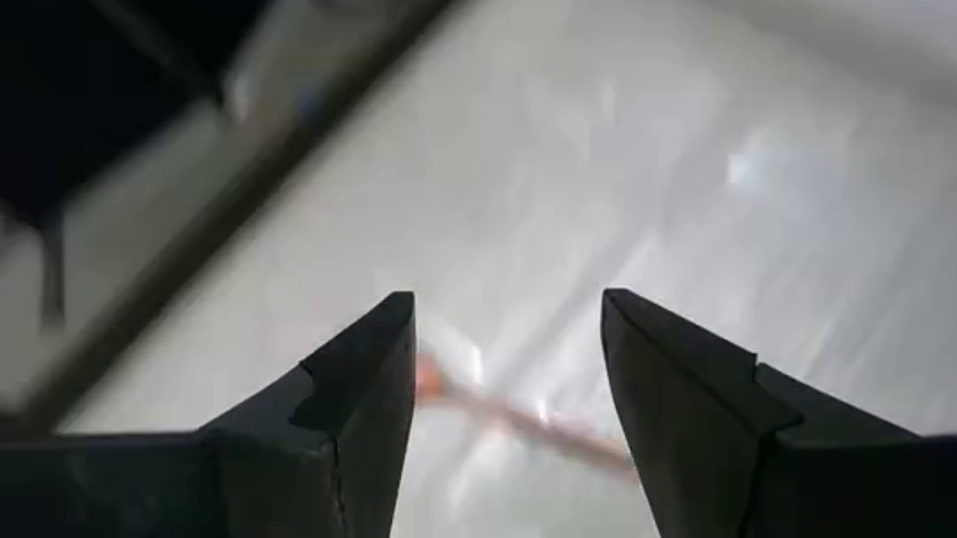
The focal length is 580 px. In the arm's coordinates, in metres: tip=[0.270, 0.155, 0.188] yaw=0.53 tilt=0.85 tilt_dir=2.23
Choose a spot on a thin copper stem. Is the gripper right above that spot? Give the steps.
Thin copper stem: at (517, 416)
Spot straight below the gripper: (540, 447)
Offset right in the image ≈ -0.010 m
Offset up in the image ≈ 0.014 m
Image right, in the arm's axes = (cos(yaw), sin(yaw)) = (cos(0.53), sin(0.53)) = (0.863, 0.506)
Image up, in the arm's axes = (-sin(yaw), cos(yaw)) = (-0.506, 0.863)
Move = offset right · image right + offset up · image up = -0.010 · (0.863, 0.506) + 0.014 · (-0.506, 0.863) = (-0.016, 0.007) m
Goal = tip + move = (0.270, 0.155) + (-0.016, 0.007) = (0.254, 0.162) m
Length of the move = √((-0.016)² + 0.007²) = 0.017 m
Lined up (within 0.02 m)? 0.017 < 0.02, so yes
